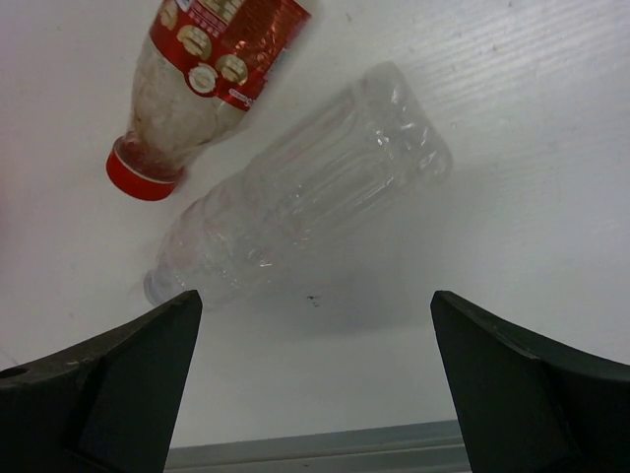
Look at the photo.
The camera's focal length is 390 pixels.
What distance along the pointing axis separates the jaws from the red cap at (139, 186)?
3.5 inches.

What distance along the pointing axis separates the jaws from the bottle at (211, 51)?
3.9 inches.

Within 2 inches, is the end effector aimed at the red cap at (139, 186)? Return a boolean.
False

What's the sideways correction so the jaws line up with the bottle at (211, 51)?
1.8 inches to the left.

